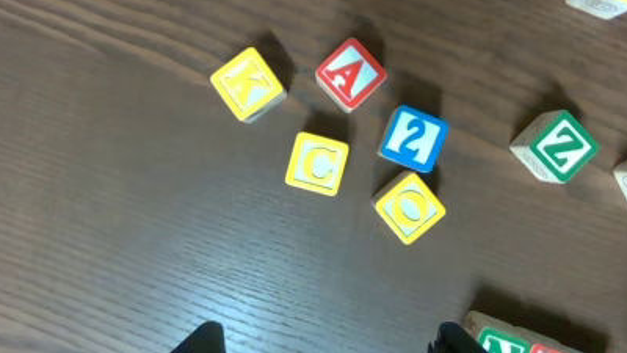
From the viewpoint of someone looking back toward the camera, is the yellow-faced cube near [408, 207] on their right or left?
left
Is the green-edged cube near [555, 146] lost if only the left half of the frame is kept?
yes
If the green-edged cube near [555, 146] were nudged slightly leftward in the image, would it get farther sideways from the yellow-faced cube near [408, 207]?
no
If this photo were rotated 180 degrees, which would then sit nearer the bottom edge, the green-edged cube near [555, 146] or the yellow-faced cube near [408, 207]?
the green-edged cube
